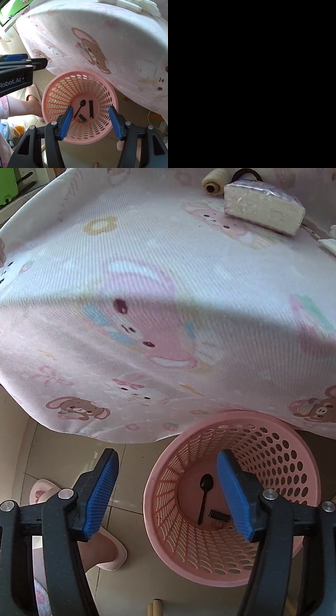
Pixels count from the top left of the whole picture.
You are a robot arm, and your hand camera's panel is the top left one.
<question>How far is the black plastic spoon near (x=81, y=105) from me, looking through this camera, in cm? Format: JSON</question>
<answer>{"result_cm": 44}</answer>
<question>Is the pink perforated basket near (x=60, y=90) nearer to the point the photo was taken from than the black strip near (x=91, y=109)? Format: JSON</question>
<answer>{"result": true}</answer>
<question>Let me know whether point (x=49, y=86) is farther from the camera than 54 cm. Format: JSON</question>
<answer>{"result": false}</answer>
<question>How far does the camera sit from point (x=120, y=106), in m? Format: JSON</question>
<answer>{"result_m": 0.40}</answer>
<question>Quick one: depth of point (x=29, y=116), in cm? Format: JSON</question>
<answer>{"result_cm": 45}</answer>
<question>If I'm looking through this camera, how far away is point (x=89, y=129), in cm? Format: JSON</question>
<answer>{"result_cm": 29}</answer>
